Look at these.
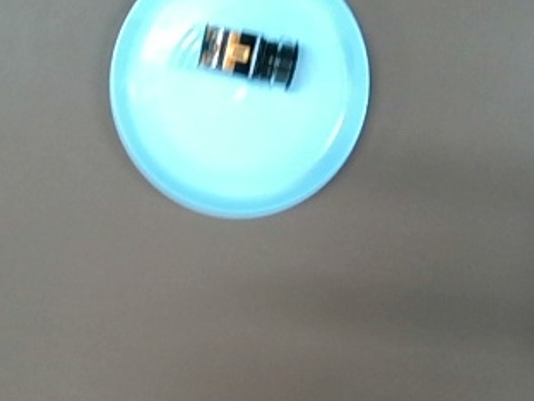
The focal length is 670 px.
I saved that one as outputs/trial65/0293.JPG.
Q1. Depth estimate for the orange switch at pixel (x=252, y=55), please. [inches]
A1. About 18.3 inches

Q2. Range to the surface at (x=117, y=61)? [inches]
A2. About 19.0 inches

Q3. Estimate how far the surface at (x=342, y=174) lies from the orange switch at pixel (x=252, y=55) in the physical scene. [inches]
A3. About 4.5 inches

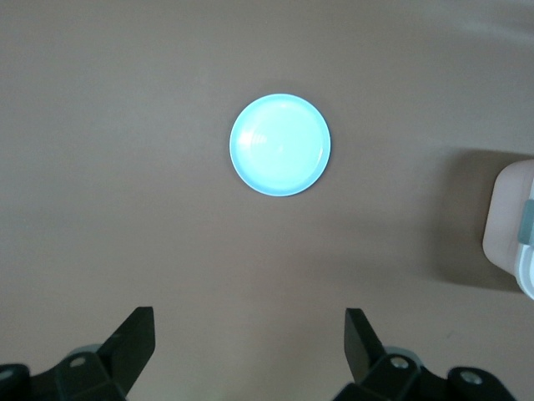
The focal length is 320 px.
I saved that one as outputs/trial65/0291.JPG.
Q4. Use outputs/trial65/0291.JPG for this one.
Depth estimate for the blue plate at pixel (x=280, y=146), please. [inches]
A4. About 23.9 inches

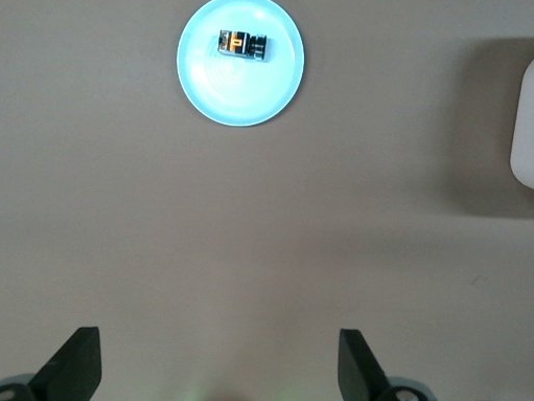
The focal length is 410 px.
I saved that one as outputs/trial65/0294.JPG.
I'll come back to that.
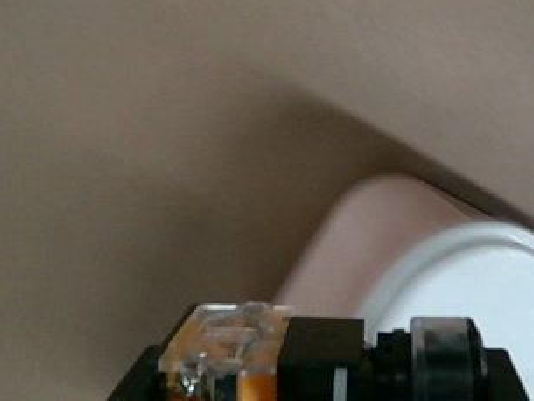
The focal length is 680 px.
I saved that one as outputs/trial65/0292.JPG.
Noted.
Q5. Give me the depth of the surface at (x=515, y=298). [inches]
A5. About 13.5 inches

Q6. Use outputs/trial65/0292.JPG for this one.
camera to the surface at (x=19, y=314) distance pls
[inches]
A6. About 18.4 inches

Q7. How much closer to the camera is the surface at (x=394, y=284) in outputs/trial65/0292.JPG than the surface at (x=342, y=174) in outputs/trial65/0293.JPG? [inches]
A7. 7.3 inches

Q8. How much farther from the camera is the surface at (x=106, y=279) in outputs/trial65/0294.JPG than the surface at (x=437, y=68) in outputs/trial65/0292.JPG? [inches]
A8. 9.0 inches

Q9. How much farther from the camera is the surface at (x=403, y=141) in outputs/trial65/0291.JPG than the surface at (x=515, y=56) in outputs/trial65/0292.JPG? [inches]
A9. 5.5 inches

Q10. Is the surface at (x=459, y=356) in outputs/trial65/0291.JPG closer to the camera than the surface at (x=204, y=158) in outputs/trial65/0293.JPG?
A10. No

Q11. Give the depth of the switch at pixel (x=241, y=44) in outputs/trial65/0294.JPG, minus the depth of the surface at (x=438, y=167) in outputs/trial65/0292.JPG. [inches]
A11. 3.1 inches

